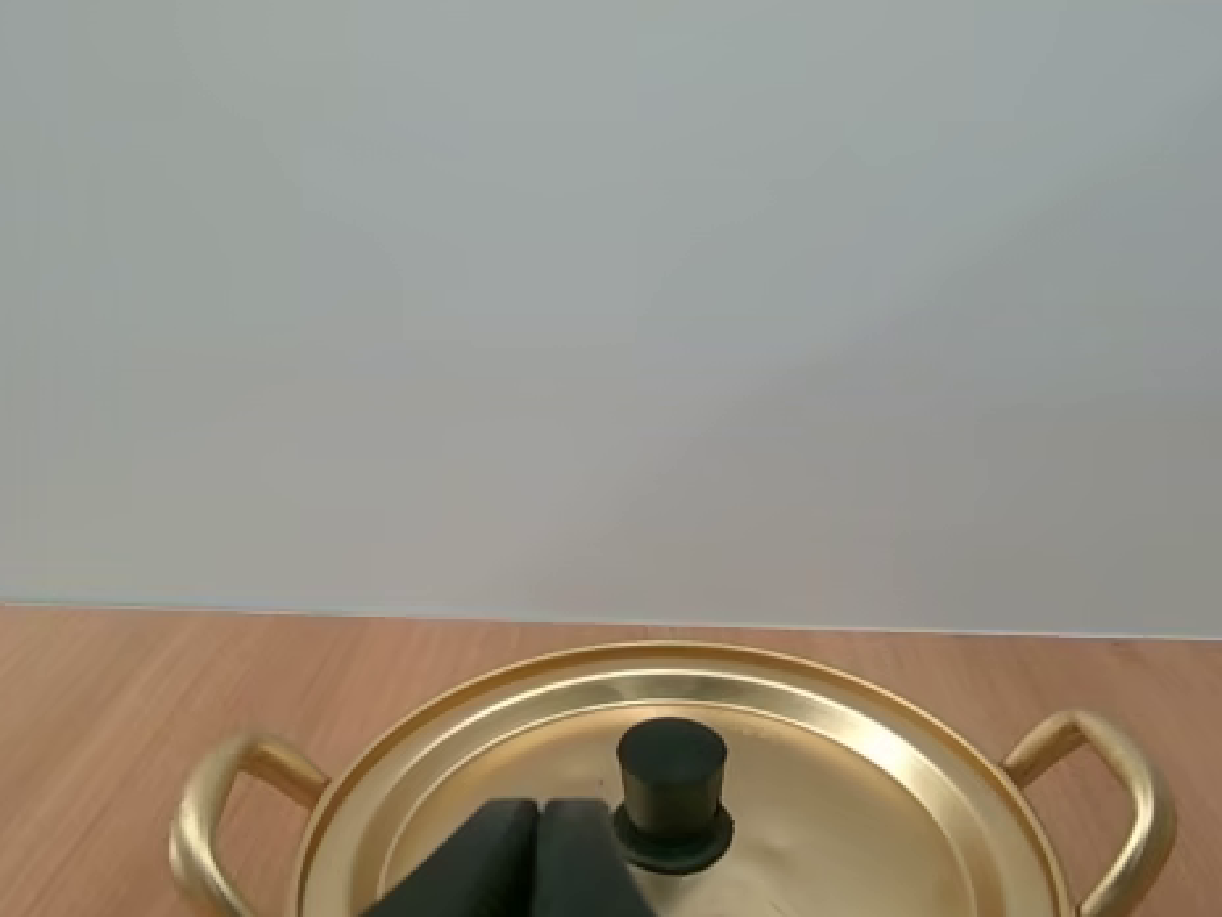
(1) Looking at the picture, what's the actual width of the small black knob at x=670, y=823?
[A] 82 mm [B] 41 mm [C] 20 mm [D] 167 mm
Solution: [C]
